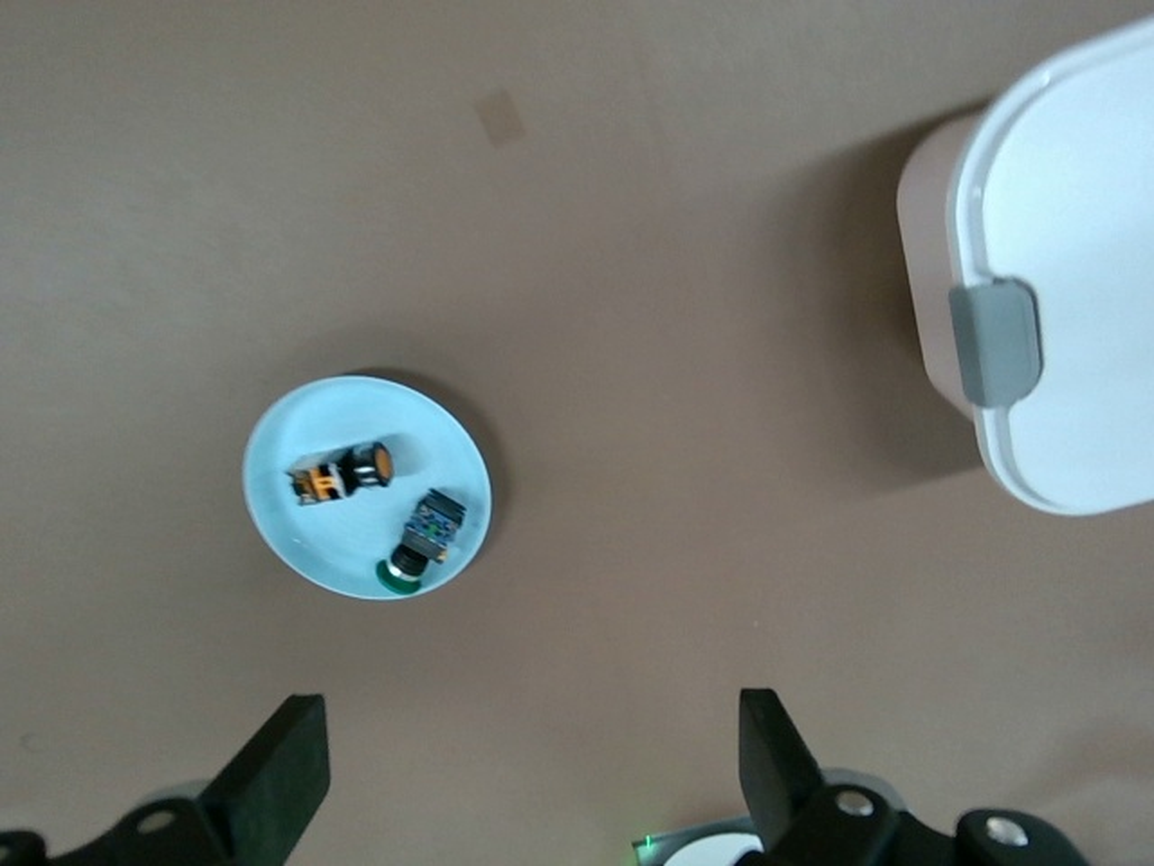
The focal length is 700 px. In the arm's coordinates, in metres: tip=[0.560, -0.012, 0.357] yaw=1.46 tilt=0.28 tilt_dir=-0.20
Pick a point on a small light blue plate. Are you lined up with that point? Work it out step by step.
Small light blue plate: at (334, 542)
Where the gripper would land: (579, 344)
Error right in the picture: about -0.200 m
Error up in the picture: about -0.156 m
Picture right, in the arm's axes = (cos(yaw), sin(yaw)) = (cos(1.46), sin(1.46)) = (0.111, 0.994)
Picture up, in the arm's axes = (-sin(yaw), cos(yaw)) = (-0.994, 0.111)
Move = error right * picture right + error up * picture up = -0.200 * (0.111, 0.994) + (-0.156) * (-0.994, 0.111) = (0.133, -0.216) m
Target = tip + move = (0.560, -0.012) + (0.133, -0.216) = (0.693, -0.228) m
Distance to move = sqrt(0.133^2 + (-0.216)^2) = 0.254 m
Lined up (within 0.02 m)? 0.254 >= 0.02, so no
